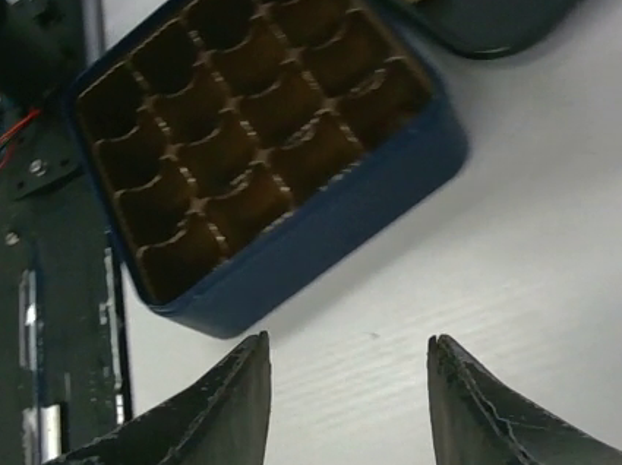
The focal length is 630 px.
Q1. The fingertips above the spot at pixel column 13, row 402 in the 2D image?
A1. Yes

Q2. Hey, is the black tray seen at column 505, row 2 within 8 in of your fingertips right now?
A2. No

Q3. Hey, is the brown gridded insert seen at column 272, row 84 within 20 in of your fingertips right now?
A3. Yes

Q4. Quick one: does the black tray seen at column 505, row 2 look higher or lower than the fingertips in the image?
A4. Higher

